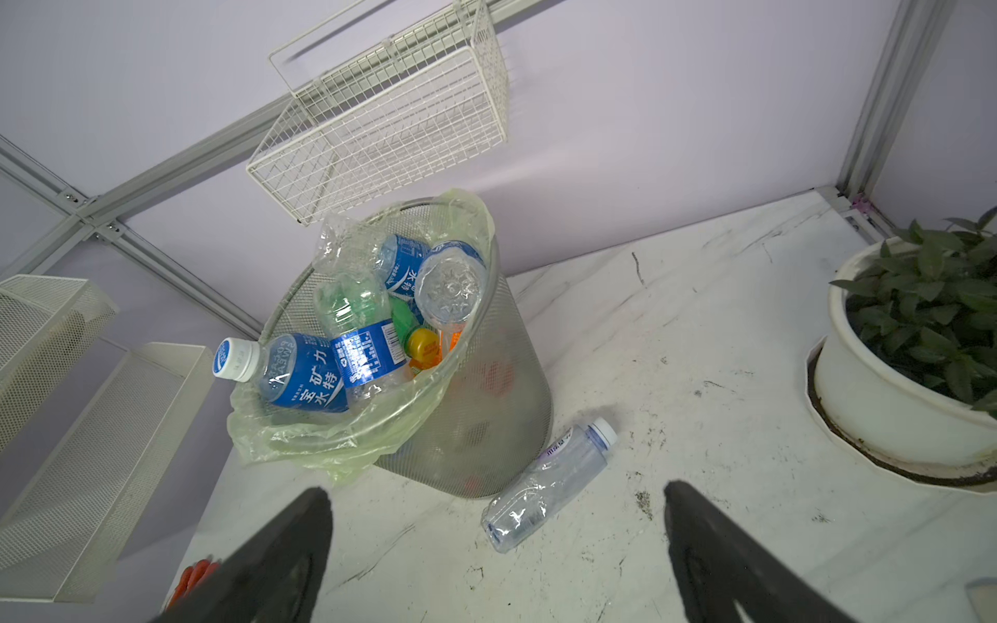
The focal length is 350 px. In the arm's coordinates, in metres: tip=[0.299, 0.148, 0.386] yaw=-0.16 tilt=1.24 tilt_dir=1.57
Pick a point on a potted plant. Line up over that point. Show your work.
Potted plant: pixel (905, 375)
Going straight down, the gripper lands at: (643, 600)
Error right in the image ≈ 0.239 m
Error up in the image ≈ 0.114 m
Image right, in the arm's axes = (cos(yaw), sin(yaw)) = (cos(-0.16), sin(-0.16)) = (0.987, -0.159)
Image up, in the arm's axes = (-sin(yaw), cos(yaw)) = (0.159, 0.987)
Move = error right × image right + error up × image up = 0.239 × (0.987, -0.159) + 0.114 × (0.159, 0.987) = (0.254, 0.075) m
New position = tip + move = (0.299, 0.148) + (0.254, 0.075) = (0.553, 0.223) m
Distance to move = √(0.254² + 0.075²) = 0.265 m
Lined up to begin with (within 0.02 m)? 0.265 ≥ 0.02, so no
